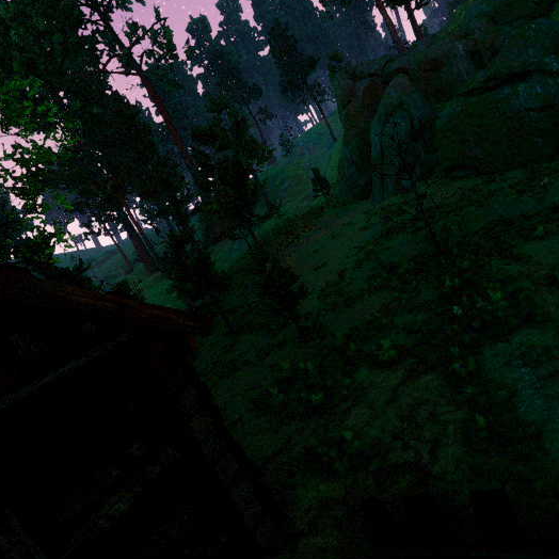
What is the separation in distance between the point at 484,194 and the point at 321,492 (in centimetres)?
1401

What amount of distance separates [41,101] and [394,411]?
6499 centimetres

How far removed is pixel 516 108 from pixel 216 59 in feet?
218

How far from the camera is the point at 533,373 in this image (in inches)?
218

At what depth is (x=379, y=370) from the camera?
8052 mm

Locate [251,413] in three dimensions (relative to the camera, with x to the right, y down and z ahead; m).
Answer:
(-0.72, 3.54, 9.18)

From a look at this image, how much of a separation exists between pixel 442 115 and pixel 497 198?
903 cm

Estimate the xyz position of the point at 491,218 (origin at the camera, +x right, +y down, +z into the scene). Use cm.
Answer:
(855, -248, 1312)

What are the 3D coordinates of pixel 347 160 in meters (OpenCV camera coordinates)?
(6.28, -10.95, 30.82)

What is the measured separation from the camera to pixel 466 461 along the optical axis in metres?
4.68

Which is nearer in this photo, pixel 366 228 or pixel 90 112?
pixel 366 228

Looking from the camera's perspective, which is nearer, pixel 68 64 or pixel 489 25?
pixel 489 25

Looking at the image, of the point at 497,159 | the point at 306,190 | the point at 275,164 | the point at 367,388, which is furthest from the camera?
the point at 275,164

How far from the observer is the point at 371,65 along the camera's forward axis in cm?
3068

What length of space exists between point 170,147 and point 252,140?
45187mm

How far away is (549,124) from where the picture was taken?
48.6 ft

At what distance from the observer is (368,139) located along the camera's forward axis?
97.1 feet

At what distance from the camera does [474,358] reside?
252 inches

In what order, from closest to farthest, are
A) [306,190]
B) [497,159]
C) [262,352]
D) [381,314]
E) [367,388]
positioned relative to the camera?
[367,388], [381,314], [262,352], [497,159], [306,190]

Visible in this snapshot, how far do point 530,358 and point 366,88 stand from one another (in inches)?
1208

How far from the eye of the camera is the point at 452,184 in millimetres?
19524

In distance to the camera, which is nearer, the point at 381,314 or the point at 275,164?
the point at 381,314

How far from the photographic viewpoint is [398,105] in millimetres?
26089
